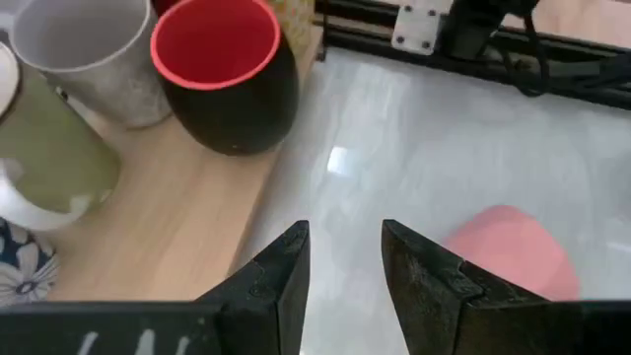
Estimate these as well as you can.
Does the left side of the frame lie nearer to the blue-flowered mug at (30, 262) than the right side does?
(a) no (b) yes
(b)
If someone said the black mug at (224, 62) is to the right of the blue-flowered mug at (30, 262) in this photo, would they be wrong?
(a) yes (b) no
(b)
